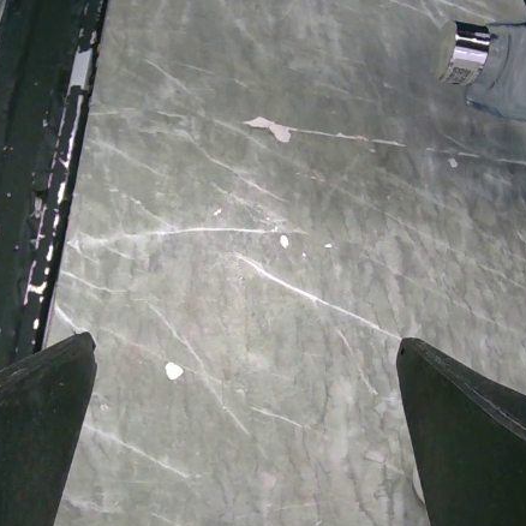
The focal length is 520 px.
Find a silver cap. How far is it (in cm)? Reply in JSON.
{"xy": [464, 36], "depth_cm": 29.7}
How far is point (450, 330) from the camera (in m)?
0.334
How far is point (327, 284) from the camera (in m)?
0.330
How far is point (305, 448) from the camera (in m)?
0.297
